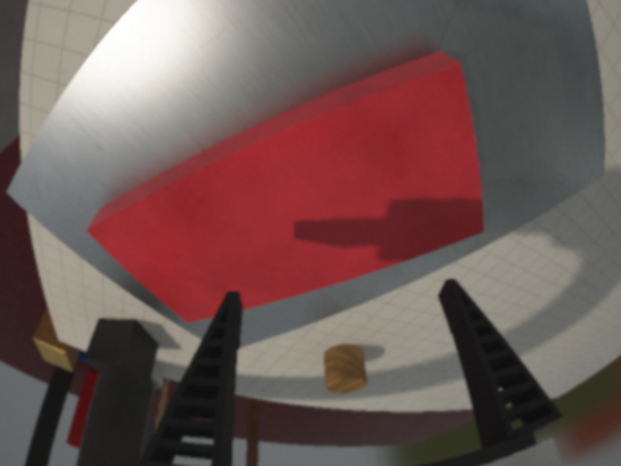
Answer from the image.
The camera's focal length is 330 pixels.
* **the cube near (121, 350) camera distance (inches):** 9.8
* **farthest of point (442, 328) and the box near (308, 196):** point (442, 328)
* **more remote of the cylinder near (345, 369) and point (393, 85):** cylinder near (345, 369)
* **shallower of point (76, 2) and point (80, 205):** point (76, 2)
* **point (139, 287) ↔ the cylinder near (345, 369) distance (inches):** 7.8
* **depth reading for point (139, 287) (inches):** 9.5
* **more distant: point (113, 373) or point (257, 3):** point (113, 373)
